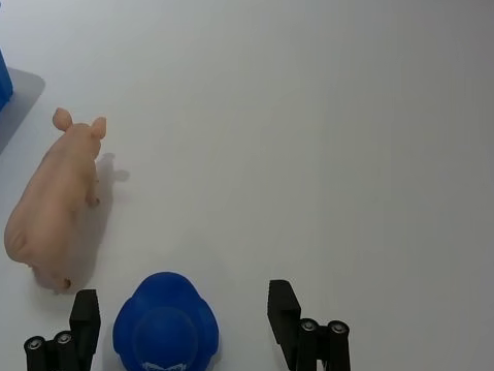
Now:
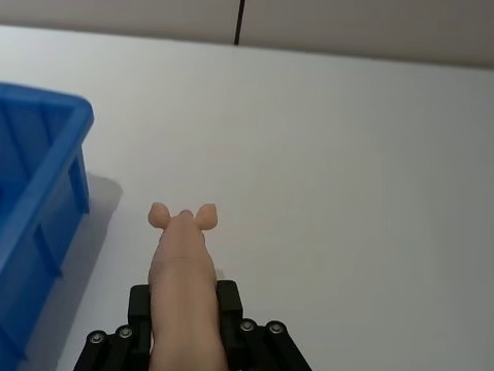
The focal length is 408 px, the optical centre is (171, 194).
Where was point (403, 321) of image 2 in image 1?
[268, 200]
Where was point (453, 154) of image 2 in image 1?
[365, 66]
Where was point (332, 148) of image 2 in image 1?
[250, 56]
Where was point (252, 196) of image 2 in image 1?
[162, 95]
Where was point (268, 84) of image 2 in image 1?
out of view
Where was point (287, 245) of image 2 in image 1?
[182, 135]
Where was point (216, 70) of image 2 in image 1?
out of view
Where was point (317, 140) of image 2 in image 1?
[237, 48]
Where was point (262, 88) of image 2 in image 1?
[199, 0]
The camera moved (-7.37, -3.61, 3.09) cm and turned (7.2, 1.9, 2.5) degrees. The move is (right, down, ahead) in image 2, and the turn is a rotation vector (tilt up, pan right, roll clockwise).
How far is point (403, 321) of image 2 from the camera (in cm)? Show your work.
In image 1: (268, 200)
Lens distortion: small
Corrected for the turn = (268, 200) rotated by (-7.2, -1.9, -2.5) degrees = (256, 247)
Parallax in x = 256 - 403 = -147 px
Pixels from centre = 256 - 171 = 85 px
Depth = (focal length * move right - pixels from centre * move ahead) / parallax = (408 * (-7.37) - 85 * 3.09) / (-147) = (-3006.96 - 262.65) / (-147) = -3269.61 / (-147) = 22.2 cm
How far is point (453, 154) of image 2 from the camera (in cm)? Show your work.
In image 1: (365, 66)
Lens distortion: small
Corrected for the turn = (365, 66) rotated by (-7.2, -1.9, -2.5) degrees = (339, 114)
Parallax in x = 339 - 453 = -114 px
Pixels from centre = 339 - 171 = 168 px
Depth = (focal length * move right - pixels from centre * move ahead) / parallax = (408 * (-7.37) - 168 * 3.09) / (-114) = (-3006.96 - 519.12) / (-114) = -3526.08 / (-114) = 30.9 cm
